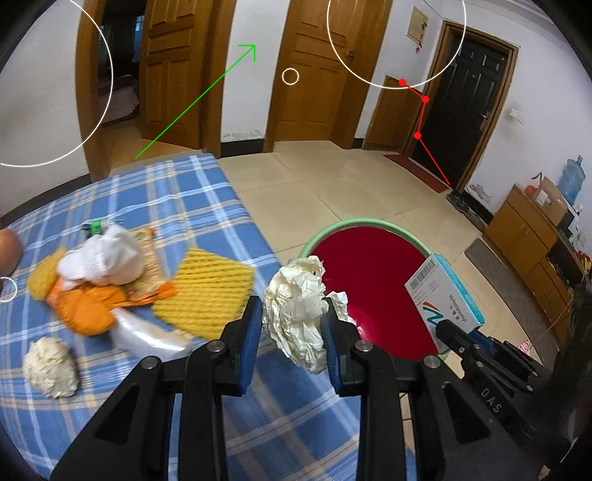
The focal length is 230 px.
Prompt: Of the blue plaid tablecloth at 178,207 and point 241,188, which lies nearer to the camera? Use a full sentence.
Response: When the blue plaid tablecloth at 178,207 and point 241,188 are compared by distance to the camera, the closer is the blue plaid tablecloth at 178,207.

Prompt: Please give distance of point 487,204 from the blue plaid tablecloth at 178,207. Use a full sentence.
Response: The real-world distance between point 487,204 and the blue plaid tablecloth at 178,207 is approximately 266.5 centimetres.

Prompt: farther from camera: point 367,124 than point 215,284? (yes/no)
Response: yes

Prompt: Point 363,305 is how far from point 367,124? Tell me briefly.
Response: From point 367,124 to point 363,305 it is 217.5 centimetres.

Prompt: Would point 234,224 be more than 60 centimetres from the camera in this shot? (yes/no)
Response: no

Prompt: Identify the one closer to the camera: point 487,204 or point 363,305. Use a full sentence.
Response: Measured from the camera, the closer of point 487,204 and point 363,305 is point 363,305.

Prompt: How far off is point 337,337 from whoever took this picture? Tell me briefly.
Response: The picture puts point 337,337 at a depth of 8.3 centimetres.

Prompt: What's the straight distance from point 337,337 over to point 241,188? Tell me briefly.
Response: distance from point 337,337 to point 241,188 is roughly 133.6 centimetres

